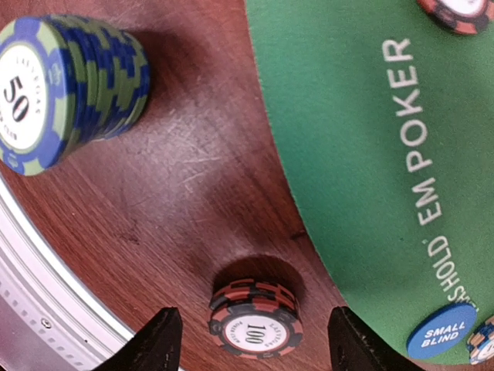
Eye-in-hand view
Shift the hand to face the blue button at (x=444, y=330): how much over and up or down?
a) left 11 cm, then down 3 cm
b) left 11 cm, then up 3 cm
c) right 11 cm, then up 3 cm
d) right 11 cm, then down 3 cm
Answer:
d
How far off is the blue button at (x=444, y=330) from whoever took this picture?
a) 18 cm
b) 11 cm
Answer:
b
